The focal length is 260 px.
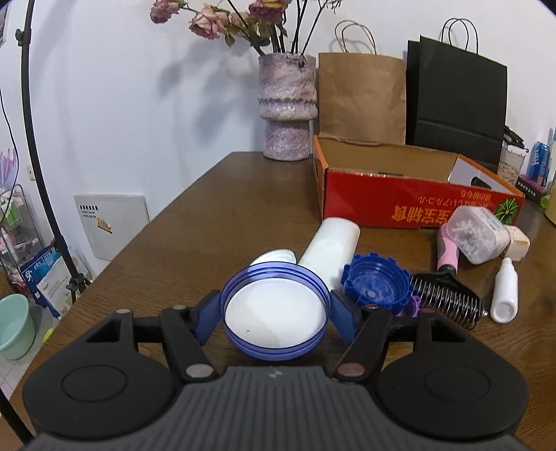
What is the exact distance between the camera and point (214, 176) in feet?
1.573

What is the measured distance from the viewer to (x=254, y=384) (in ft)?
0.178

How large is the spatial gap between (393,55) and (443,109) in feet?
0.626

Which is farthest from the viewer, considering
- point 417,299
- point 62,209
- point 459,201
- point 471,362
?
point 62,209

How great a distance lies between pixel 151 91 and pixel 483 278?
87.0 centimetres

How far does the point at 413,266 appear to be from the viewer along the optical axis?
0.245 meters

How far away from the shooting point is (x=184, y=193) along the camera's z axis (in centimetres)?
41.2

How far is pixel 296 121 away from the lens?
1.704 ft

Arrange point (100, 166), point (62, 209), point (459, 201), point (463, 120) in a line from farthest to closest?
point (62, 209) > point (100, 166) > point (463, 120) > point (459, 201)

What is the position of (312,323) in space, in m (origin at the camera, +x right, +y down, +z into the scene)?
(0.019, 0.050, 0.133)

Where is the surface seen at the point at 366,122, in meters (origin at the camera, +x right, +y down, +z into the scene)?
(0.203, -0.246, 0.524)

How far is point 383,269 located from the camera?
186 mm

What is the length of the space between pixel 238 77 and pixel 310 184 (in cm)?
38.4

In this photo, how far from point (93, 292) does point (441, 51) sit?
2.386 feet

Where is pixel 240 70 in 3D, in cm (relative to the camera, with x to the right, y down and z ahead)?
(-9.2, -41.6, 57.4)

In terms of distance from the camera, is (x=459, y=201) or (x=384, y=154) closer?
(x=459, y=201)

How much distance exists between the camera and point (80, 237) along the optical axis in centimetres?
99.8

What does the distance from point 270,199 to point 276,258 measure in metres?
0.181

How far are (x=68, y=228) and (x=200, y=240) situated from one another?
3.879 ft

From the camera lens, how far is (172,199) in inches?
31.74

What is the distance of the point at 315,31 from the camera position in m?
0.490

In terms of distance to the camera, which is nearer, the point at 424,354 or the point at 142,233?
the point at 424,354

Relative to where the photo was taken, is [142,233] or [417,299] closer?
[417,299]
